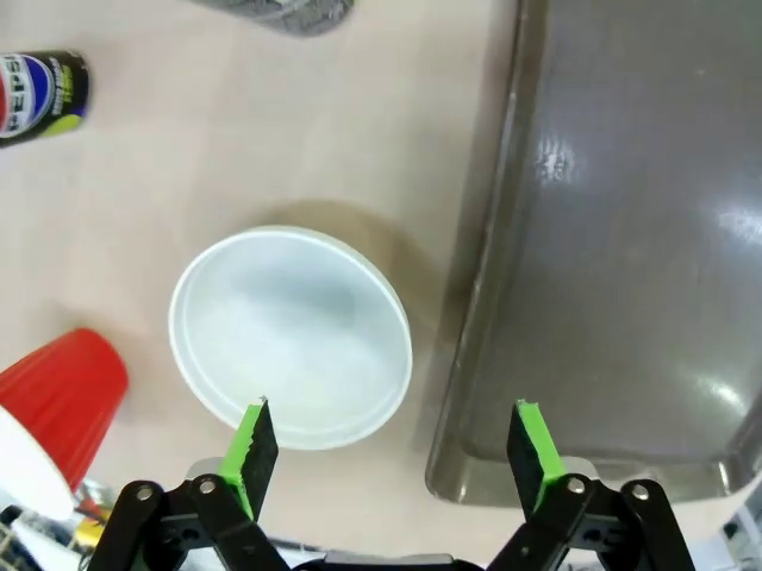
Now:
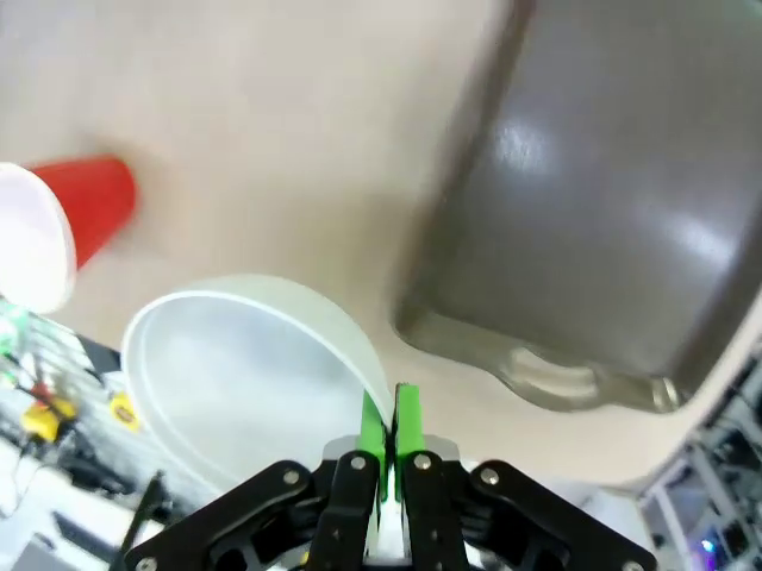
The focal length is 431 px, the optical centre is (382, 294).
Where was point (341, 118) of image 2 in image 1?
[321, 273]
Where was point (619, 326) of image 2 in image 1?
[677, 425]
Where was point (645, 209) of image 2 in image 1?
[702, 304]
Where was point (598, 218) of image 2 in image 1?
[648, 329]
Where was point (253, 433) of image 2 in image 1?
out of view
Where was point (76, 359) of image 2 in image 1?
hidden
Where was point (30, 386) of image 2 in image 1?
[76, 503]
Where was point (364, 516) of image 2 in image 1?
on the gripper
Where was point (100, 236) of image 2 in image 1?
[92, 435]
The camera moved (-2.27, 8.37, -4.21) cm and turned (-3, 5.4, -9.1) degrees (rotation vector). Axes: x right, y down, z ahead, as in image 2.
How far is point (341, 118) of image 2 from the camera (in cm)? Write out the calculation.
Match in image 1: (321, 273)
Lens distortion: too large to triangulate
Estimated depth ≈ 25.9 cm
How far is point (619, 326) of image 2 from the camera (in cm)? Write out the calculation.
Match in image 1: (677, 425)
Lens distortion: too large to triangulate
Estimated depth ≈ 31.1 cm
